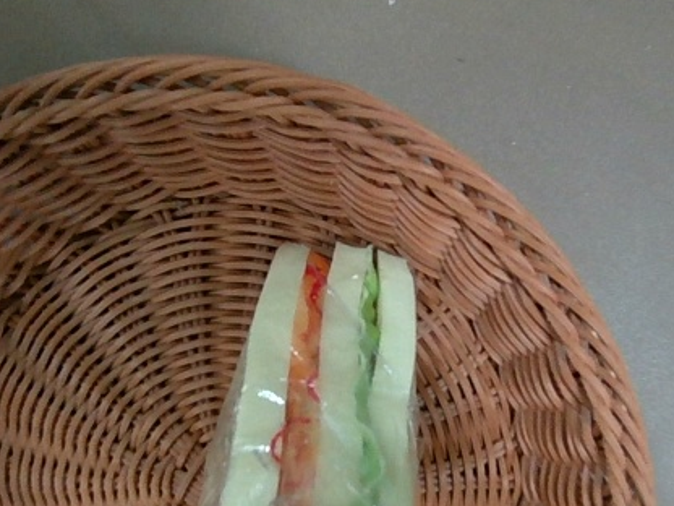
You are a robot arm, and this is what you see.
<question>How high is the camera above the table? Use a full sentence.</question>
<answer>The lens's height over the table is 239 mm.</answer>
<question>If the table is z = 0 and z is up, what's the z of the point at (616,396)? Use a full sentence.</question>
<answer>Measured up from the table, the point at (616,396) is at 47 mm.</answer>
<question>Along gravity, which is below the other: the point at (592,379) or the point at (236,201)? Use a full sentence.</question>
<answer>The one that's lower is the point at (236,201).</answer>
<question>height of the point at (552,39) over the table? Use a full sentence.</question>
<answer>Relative to the table, the height of the point at (552,39) is 0 mm.</answer>
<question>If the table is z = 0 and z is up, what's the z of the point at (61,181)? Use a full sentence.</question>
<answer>Measured up from the table, the point at (61,181) is at 31 mm.</answer>
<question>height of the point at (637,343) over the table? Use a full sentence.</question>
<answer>Measured up from the table, the point at (637,343) is at 0 mm.</answer>
